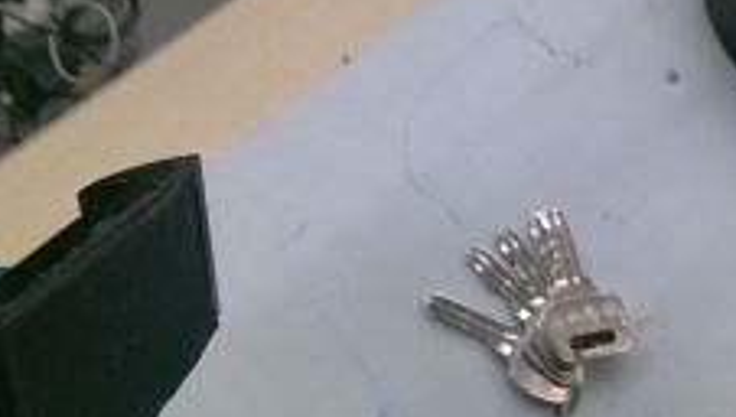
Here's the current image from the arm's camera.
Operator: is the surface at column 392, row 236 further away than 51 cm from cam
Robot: No
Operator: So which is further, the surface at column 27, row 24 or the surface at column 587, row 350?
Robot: The surface at column 27, row 24
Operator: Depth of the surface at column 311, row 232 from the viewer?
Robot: 24.7 cm
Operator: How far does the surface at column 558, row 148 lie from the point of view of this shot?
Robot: 23.5 cm
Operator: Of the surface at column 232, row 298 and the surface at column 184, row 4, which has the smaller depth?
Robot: The surface at column 232, row 298
